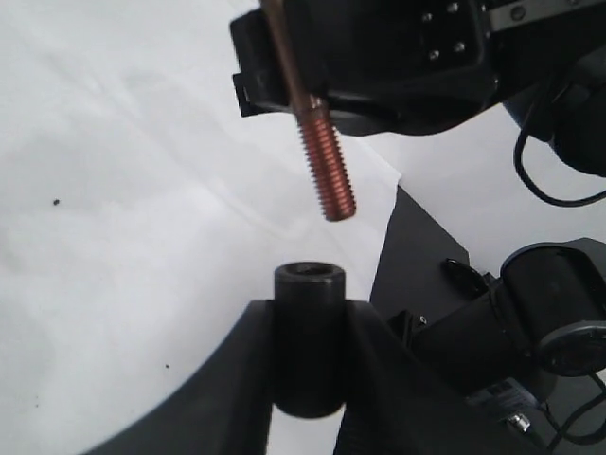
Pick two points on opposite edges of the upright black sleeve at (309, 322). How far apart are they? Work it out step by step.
Actual size: about 3.6 cm
Edge pixels: (309, 262), (309, 418)
Size in the image = 418 - 262 = 156 px
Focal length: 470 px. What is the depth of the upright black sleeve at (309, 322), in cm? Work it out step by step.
Distance = focal length * actual size / size in the image = 470 * 3.6 / 156 = 10.8 cm
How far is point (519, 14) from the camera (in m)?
0.145
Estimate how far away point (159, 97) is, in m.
0.427
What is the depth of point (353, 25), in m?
0.141
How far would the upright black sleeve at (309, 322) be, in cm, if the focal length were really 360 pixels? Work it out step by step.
Distance = focal length * actual size / size in the image = 360 * 3.6 / 156 = 8.3 cm
